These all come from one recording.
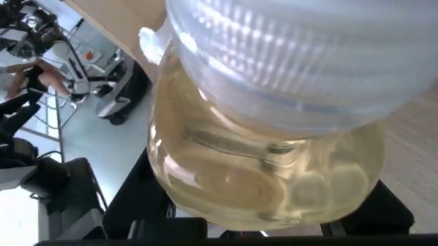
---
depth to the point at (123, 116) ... 1.97 m
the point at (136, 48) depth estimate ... 0.80 m
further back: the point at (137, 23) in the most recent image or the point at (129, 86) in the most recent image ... the point at (129, 86) in the most recent image
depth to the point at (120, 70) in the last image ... 1.99 m
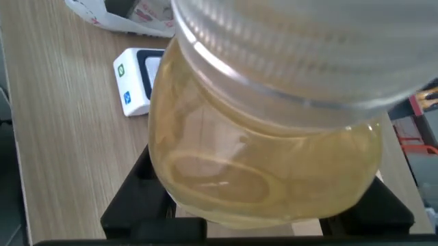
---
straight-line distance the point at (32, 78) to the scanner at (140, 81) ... 0.13 m
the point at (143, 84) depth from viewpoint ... 0.32 m
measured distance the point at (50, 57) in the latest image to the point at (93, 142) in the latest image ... 0.12 m
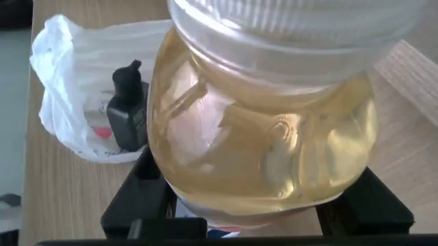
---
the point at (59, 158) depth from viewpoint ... 0.30 m
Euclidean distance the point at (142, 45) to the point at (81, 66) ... 0.11 m
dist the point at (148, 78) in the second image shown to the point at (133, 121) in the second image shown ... 0.08 m
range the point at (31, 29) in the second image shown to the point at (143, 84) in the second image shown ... 0.15 m
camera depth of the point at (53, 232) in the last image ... 0.25 m
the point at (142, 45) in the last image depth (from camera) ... 0.38 m
